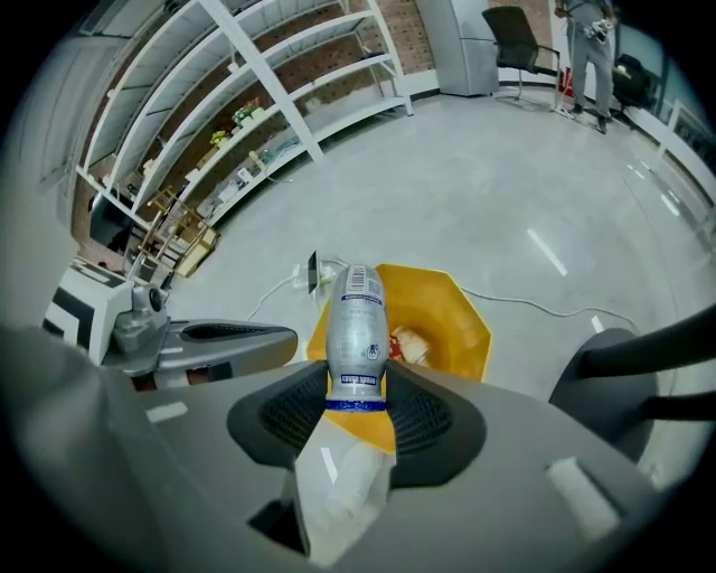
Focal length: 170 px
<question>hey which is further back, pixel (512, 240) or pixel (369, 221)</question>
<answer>pixel (369, 221)</answer>
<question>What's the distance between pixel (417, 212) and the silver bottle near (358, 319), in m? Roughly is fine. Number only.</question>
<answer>0.66</answer>
